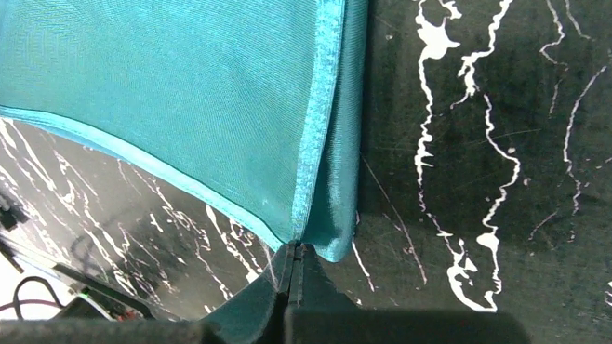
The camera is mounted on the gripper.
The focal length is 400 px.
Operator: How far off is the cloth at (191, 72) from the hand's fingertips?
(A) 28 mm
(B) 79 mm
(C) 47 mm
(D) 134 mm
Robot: (B) 79 mm
